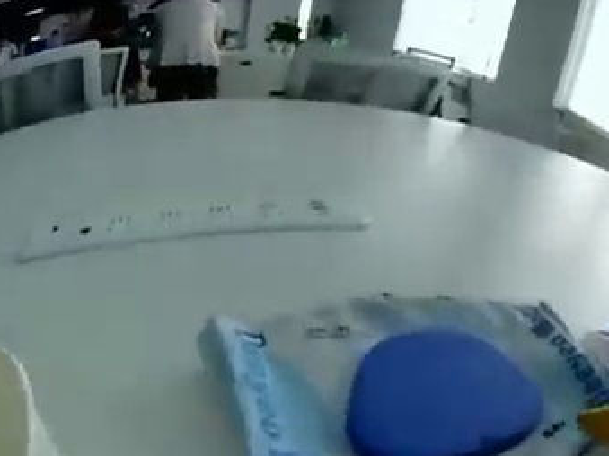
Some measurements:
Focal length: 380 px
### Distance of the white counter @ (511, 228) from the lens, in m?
0.313 metres

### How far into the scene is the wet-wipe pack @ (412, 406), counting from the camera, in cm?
14.1 centimetres

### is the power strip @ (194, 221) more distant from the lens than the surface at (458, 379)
yes

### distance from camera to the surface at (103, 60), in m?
0.741 metres

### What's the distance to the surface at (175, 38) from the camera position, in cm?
209.7 centimetres

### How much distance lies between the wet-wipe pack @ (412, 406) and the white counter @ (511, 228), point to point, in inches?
9.4 inches

